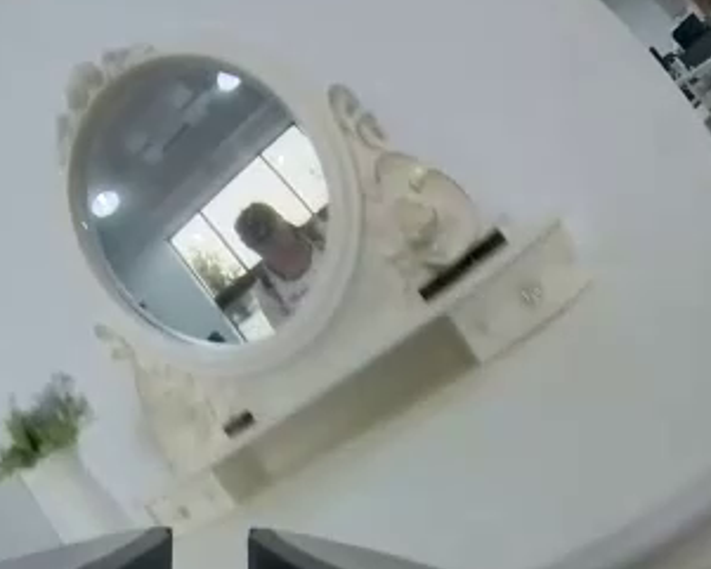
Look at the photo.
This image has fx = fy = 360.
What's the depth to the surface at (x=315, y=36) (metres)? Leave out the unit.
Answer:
0.594
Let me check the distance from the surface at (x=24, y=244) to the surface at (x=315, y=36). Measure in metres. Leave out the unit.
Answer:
0.823
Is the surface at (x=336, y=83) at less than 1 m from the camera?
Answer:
Yes.
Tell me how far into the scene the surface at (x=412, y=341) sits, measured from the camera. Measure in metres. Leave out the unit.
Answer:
0.476
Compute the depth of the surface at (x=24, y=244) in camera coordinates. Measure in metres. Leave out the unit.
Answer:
0.653
